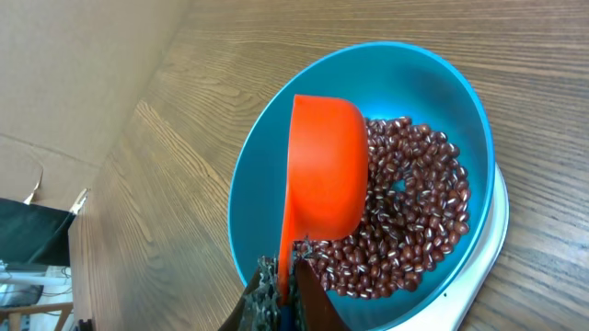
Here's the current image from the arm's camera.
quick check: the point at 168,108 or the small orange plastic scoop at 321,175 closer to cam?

Looks like the small orange plastic scoop at 321,175.

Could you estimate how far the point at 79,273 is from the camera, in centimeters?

Roughly 66.5 centimeters from the viewpoint.

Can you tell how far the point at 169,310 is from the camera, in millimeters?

Its depth is about 396 millimeters.

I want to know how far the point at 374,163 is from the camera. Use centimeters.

Maybe 21.0 centimeters.

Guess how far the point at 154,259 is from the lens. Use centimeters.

Around 46.9 centimeters.

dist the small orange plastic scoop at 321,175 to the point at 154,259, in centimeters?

About 45.2 centimeters apart.

